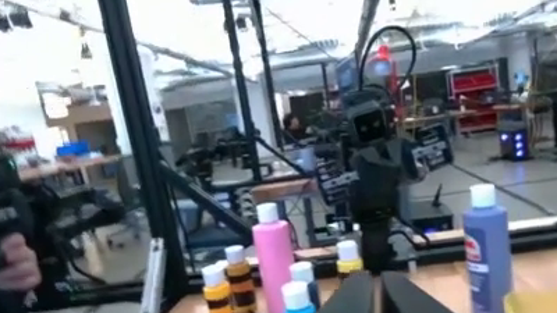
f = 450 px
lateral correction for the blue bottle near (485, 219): 16 cm to the right
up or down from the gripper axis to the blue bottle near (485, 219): down
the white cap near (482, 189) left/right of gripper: right
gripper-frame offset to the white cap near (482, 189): 16 cm to the right, then 10 cm down, then 40 cm forward
